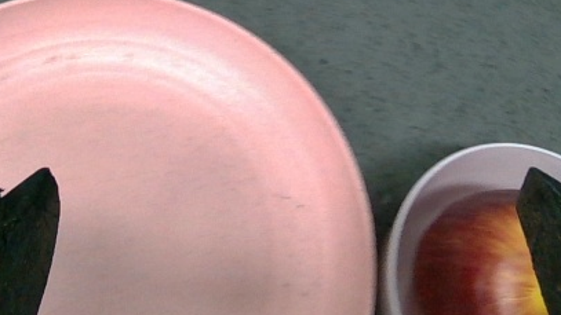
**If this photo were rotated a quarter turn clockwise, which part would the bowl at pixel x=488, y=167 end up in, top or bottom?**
Bottom.

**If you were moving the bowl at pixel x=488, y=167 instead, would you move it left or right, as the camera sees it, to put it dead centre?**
Left.

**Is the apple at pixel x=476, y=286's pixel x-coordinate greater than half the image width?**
Yes.

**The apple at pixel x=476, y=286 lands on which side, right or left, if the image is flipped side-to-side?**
Left.

